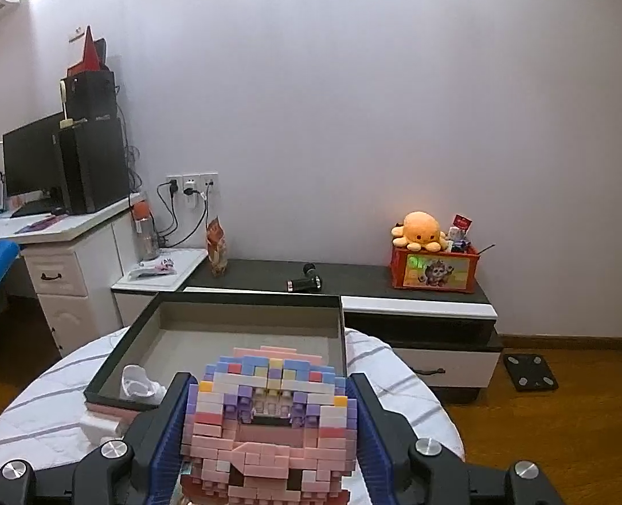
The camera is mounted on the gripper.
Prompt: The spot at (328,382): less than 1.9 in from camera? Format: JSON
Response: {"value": false}

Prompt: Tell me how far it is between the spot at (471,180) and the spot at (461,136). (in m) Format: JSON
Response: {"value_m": 0.181}

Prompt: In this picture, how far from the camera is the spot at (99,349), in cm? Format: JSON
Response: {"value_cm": 44.3}

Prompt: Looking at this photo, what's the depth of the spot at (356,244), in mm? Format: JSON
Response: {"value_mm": 1473}

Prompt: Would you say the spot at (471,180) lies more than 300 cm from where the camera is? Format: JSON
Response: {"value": false}

